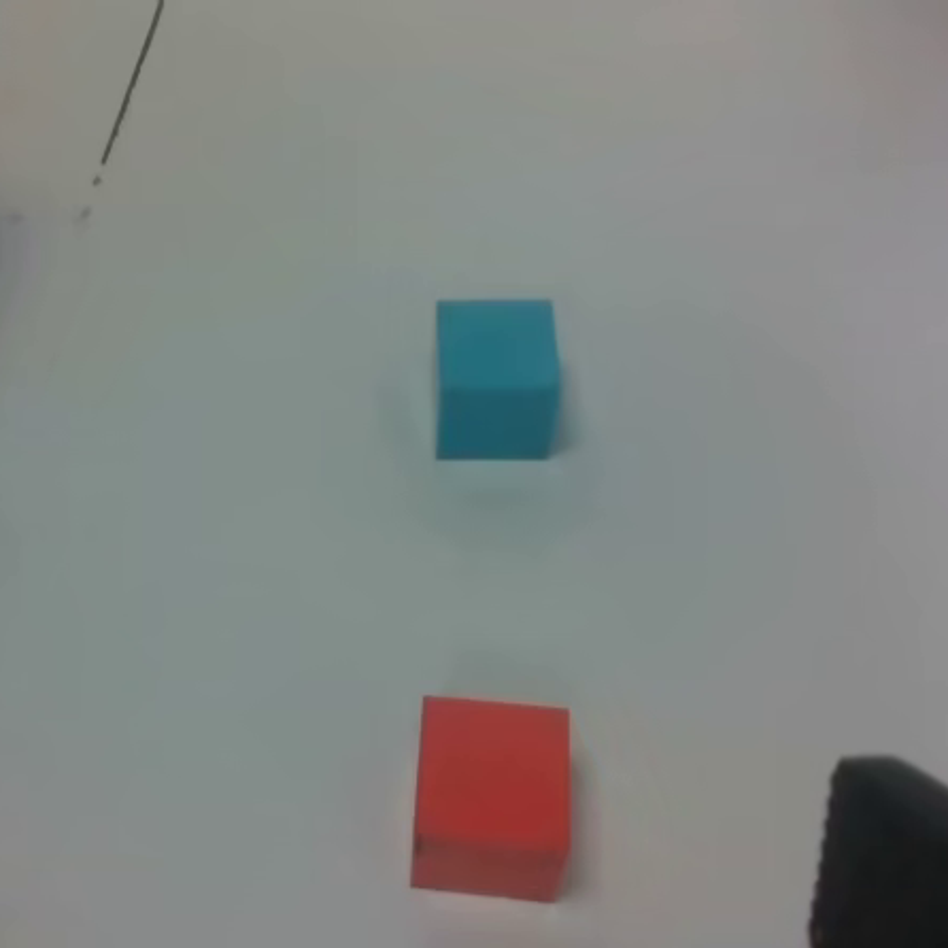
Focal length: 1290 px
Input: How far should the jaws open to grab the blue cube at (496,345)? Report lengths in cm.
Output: 3.9 centimeters
